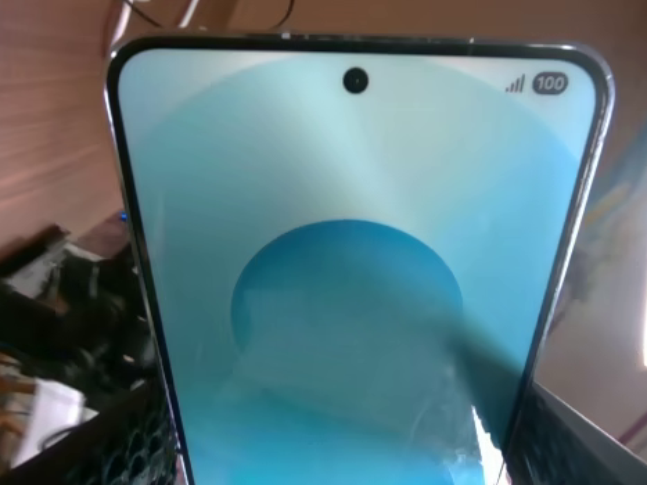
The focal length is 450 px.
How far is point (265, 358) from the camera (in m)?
0.080
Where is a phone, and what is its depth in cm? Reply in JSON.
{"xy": [358, 171], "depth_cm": 6.7}
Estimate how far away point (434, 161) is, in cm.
6.6
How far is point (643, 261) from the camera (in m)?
2.429
